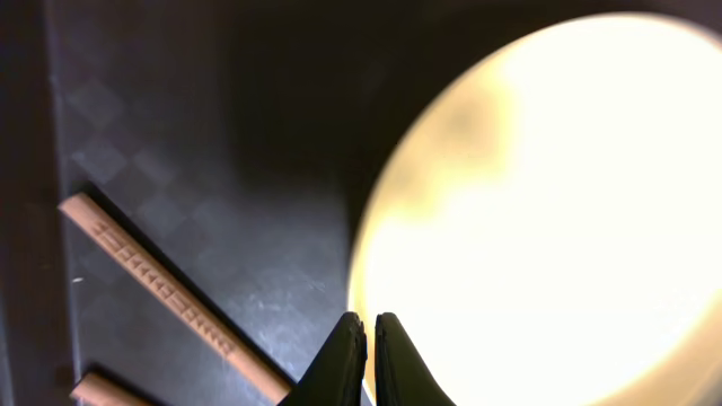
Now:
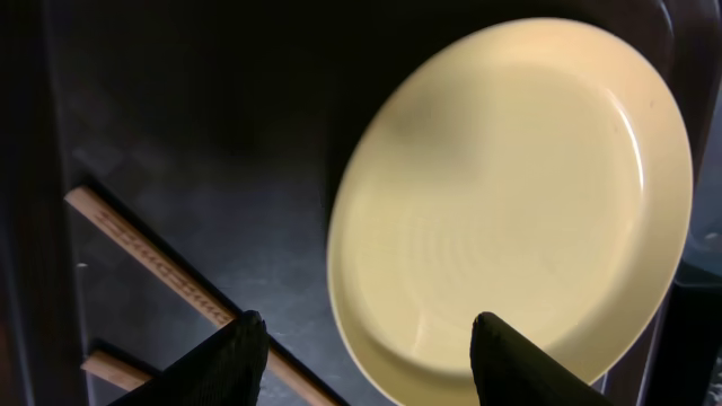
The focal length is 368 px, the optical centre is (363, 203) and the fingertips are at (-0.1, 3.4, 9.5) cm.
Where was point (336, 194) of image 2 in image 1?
[359, 225]
